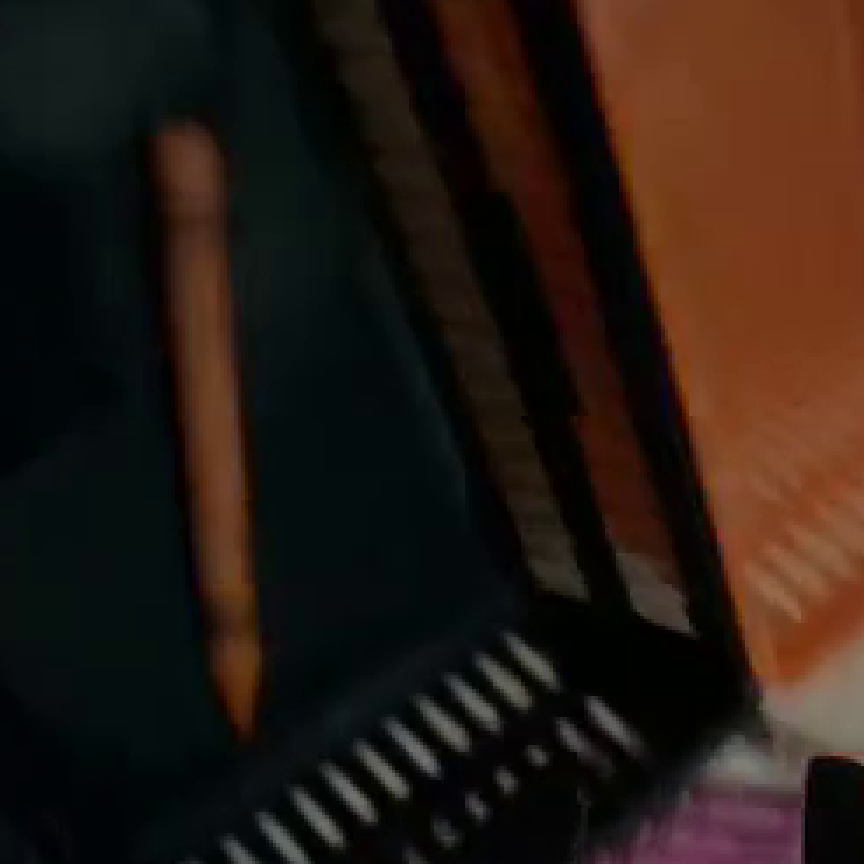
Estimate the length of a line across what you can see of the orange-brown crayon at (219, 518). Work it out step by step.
Physical size: about 9.6 cm
Edge pixels: (184, 124), (239, 737)
Size in pixels = sqrt((239 - 184)^2 + (737 - 124)^2) = 615 px
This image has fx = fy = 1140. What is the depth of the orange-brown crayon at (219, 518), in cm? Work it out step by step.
Distance = focal length * physical size / size in pixels = 1140 * 9.6 / 615 = 17.8 cm
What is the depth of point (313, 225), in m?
0.171
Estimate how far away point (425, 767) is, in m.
0.194
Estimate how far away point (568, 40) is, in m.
0.128
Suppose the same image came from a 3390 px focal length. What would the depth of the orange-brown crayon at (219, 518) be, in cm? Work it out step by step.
Distance = focal length * physical size / size in pixels = 3390 * 9.6 / 615 = 52.9 cm
